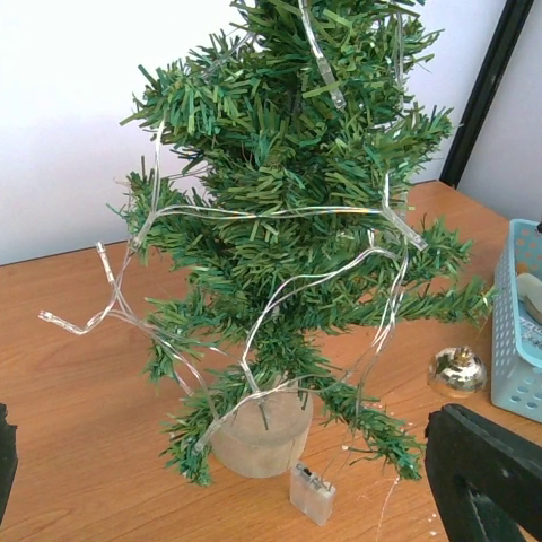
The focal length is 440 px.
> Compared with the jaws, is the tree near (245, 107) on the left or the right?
Right, judging by the image.
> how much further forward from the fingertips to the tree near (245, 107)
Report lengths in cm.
About 16.5 cm along the axis.
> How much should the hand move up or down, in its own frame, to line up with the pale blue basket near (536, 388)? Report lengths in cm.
Go 20.2 cm down.
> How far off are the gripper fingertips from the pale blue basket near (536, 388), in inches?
About 17.6 in.
